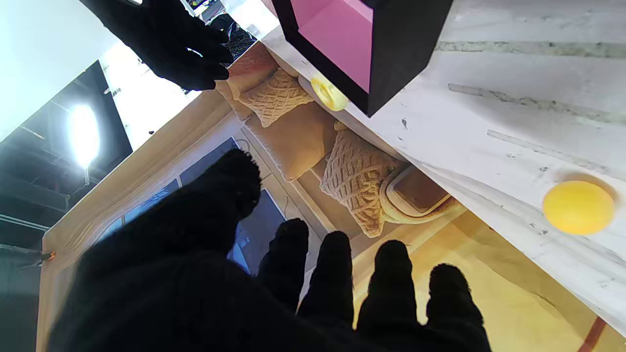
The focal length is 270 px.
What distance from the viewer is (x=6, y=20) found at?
75.9 centimetres

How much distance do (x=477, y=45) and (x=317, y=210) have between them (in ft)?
1.513

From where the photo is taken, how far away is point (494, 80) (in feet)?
0.657

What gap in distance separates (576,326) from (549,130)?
1.213ft

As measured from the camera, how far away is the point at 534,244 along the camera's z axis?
32.8 cm

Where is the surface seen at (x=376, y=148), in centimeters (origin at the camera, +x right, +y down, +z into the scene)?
(15.7, -7.2, 63.9)

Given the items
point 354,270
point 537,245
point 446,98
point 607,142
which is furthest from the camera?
point 354,270

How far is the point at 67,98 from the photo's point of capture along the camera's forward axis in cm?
377.6

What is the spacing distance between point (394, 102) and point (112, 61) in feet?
16.429

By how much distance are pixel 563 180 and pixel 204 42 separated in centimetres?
36.1

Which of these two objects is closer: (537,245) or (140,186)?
(537,245)

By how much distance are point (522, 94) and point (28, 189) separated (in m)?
4.217

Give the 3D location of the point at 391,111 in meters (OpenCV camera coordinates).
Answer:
(0.118, -0.098, 0.391)

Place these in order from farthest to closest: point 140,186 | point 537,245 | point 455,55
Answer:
point 140,186
point 537,245
point 455,55

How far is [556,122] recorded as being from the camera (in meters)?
0.183

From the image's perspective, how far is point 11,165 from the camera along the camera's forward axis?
2.895m

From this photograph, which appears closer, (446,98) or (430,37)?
(430,37)

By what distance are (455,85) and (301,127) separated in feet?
1.814

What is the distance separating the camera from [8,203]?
262.6cm

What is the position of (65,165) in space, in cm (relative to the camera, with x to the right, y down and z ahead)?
(-320.1, -18.0, 342.8)

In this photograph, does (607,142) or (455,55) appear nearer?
(607,142)

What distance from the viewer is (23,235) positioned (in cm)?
258.6

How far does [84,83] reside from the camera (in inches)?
152.49
